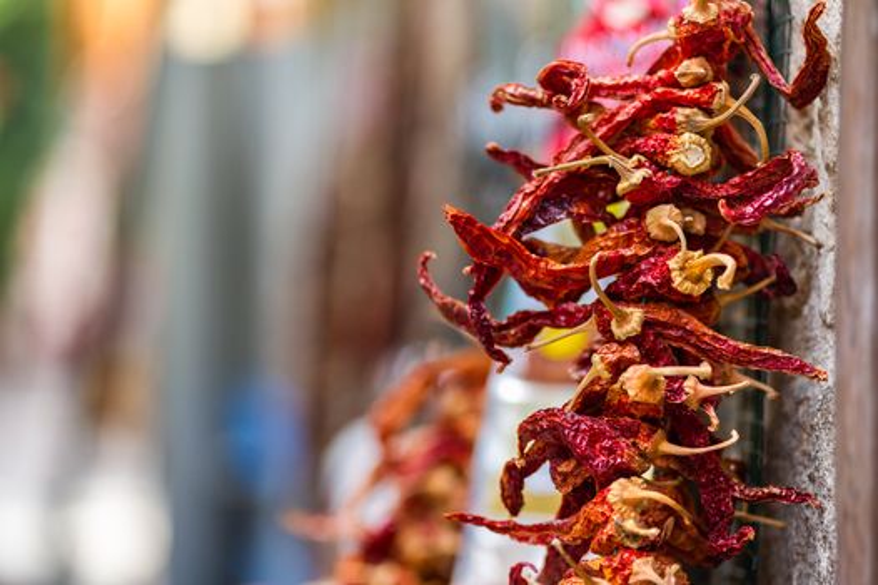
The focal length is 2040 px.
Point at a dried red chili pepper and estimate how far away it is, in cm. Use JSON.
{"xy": [711, 341], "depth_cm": 75.9}
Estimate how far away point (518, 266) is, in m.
0.783
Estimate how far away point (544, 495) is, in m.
0.983
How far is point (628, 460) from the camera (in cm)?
75.1
